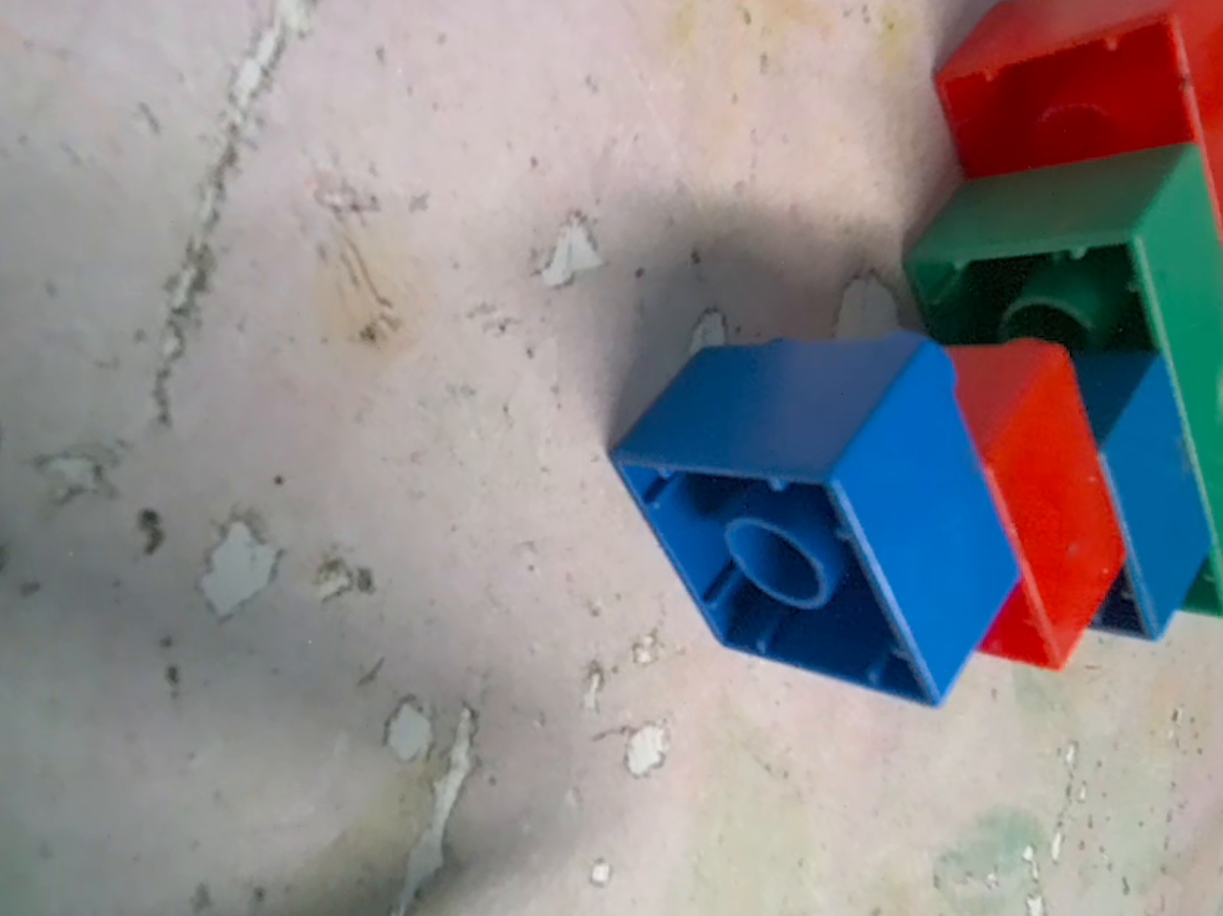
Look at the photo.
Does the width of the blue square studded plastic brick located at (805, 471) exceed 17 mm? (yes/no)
yes
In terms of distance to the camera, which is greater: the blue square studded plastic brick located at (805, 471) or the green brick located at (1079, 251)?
the green brick
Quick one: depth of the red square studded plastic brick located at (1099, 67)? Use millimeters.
124 mm
